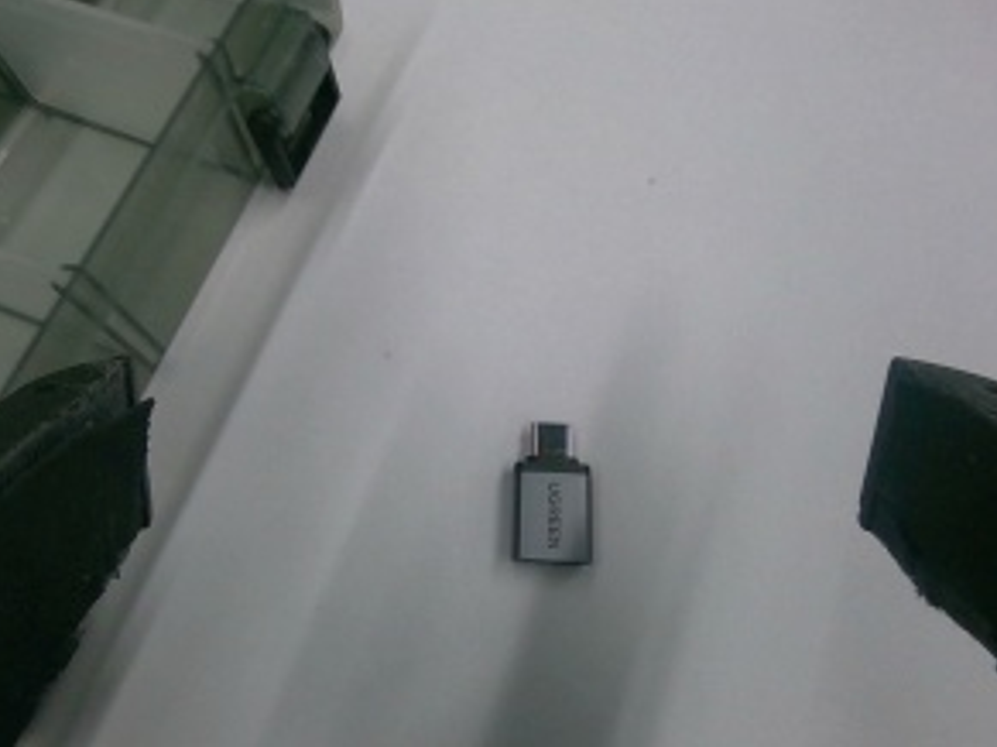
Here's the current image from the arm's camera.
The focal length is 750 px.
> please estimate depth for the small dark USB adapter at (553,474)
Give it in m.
about 0.141 metres
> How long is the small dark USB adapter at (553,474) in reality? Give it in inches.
about 1.0 inches
